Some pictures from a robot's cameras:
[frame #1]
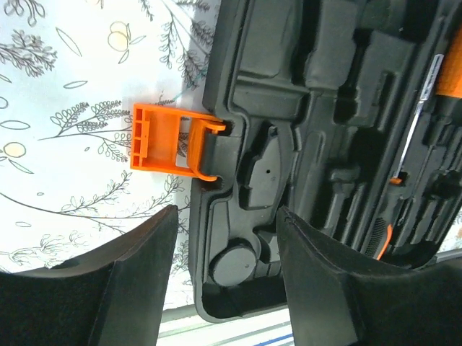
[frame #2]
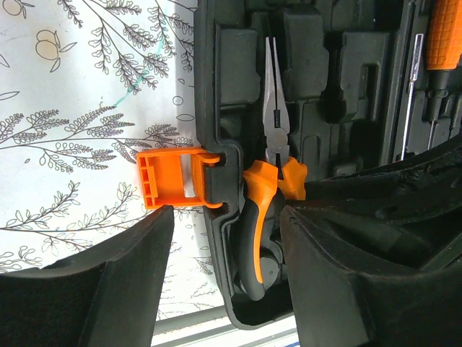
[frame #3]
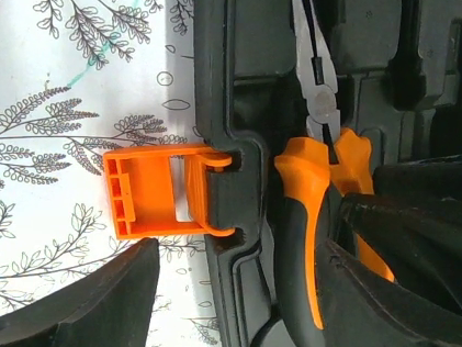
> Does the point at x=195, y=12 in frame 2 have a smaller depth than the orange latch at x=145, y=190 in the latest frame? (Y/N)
Y.
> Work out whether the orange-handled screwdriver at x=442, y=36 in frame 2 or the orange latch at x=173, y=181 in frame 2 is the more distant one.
orange-handled screwdriver
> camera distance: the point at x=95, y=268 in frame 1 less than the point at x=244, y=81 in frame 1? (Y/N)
Y.
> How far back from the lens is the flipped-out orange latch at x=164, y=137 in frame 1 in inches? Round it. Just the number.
6
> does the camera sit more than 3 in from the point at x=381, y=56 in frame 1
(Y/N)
Y.
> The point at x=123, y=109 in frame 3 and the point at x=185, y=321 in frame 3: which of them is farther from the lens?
point at x=185, y=321 in frame 3
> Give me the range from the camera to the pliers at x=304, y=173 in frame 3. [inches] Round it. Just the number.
6
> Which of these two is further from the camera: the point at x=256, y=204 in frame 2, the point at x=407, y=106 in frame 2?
point at x=407, y=106 in frame 2
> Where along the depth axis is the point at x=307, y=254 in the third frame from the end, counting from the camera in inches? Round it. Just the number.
4
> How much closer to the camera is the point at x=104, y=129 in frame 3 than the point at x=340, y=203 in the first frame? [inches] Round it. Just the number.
2
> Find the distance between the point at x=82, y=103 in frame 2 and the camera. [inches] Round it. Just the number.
6
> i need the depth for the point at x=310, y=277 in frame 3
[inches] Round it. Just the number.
7
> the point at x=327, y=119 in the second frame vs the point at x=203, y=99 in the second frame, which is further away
point at x=327, y=119 in the second frame
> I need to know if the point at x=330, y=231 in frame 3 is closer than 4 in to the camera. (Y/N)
N.
